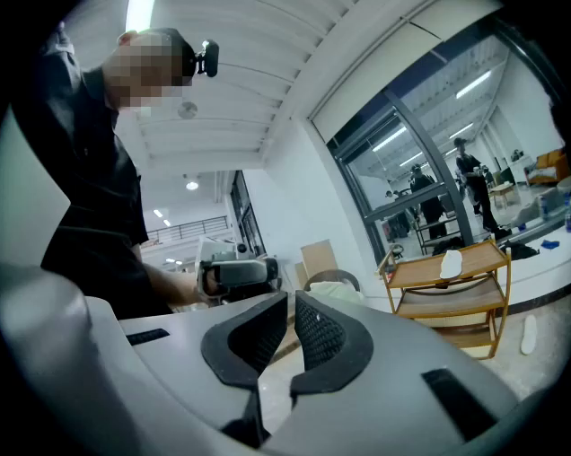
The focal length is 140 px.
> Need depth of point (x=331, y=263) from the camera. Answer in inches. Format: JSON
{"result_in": 58.6}
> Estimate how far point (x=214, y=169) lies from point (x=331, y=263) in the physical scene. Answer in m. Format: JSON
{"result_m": 2.223}
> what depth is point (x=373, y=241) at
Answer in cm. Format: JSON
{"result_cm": 128.5}
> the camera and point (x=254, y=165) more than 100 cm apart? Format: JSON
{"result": true}
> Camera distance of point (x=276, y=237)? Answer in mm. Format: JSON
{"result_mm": 2526}
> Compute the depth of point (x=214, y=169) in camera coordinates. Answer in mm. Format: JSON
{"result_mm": 1958}
